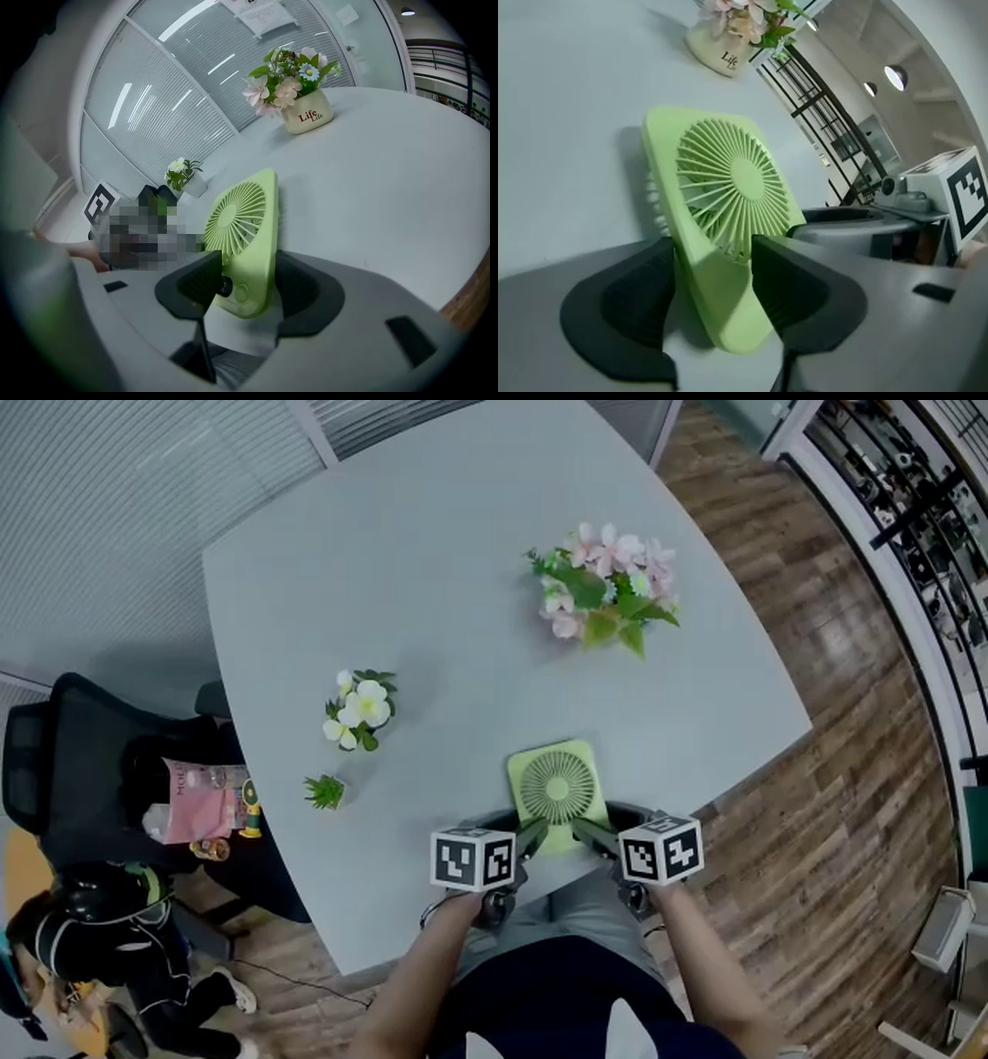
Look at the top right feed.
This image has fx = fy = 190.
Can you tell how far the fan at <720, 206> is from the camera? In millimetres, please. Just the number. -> 117
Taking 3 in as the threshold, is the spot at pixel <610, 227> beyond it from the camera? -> Yes.
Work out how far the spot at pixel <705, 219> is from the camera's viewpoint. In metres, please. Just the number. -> 0.11
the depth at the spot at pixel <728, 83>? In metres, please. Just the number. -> 0.31
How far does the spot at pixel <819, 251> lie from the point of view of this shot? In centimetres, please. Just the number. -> 8
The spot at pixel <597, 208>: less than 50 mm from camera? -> No.
